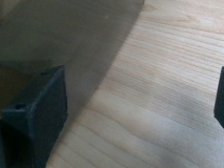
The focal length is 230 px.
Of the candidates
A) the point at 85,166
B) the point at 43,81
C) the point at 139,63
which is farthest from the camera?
the point at 139,63

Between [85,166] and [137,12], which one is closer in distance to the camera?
[85,166]

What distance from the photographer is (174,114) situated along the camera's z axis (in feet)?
0.48

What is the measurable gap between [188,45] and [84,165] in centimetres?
11.5

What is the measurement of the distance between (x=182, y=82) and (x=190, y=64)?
1.7cm

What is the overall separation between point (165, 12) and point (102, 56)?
7.2cm

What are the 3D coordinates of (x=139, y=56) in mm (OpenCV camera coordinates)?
(21, -22, 175)

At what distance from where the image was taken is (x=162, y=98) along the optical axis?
15.4 centimetres

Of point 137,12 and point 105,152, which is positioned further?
point 137,12

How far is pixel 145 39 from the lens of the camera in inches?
7.24

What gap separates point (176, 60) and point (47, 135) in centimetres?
11.8

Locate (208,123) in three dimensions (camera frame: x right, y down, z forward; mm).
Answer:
(60, 24, 141)

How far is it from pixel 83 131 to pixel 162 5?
13.2 centimetres

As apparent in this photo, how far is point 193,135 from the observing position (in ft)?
0.45

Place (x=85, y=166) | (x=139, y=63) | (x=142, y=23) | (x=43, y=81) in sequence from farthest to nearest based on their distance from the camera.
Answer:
(x=142, y=23) > (x=139, y=63) > (x=85, y=166) > (x=43, y=81)

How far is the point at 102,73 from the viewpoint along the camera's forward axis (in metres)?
0.17

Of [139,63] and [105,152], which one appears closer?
[105,152]

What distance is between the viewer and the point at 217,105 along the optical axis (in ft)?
0.36

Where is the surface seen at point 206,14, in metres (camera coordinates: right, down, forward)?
(0.081, -0.060, 0.191)

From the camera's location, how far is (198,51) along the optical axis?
6.72 inches

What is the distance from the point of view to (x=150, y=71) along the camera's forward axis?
0.17m

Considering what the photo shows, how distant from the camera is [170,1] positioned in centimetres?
20.5

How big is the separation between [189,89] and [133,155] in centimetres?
5.8
